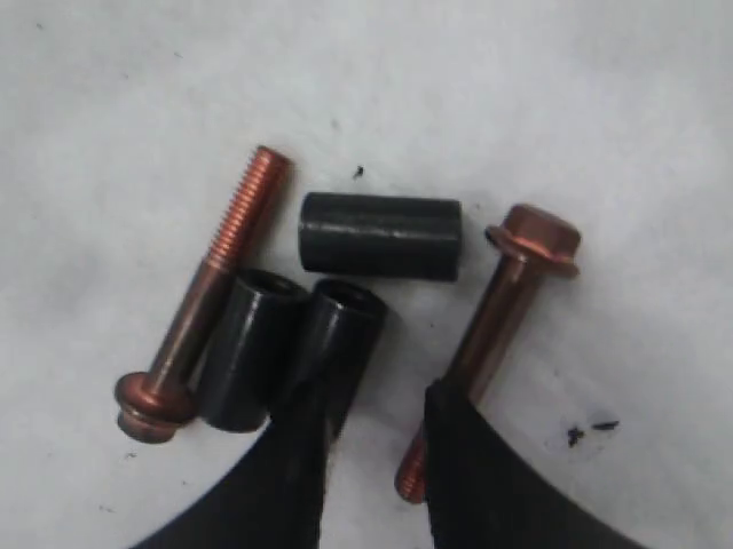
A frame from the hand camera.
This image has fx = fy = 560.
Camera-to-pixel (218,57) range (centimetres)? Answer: Close to 12.9 centimetres.
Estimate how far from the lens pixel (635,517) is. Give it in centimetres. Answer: I'd say 14.0 centimetres.
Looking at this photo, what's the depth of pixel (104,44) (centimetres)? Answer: Its depth is about 13.2 centimetres.
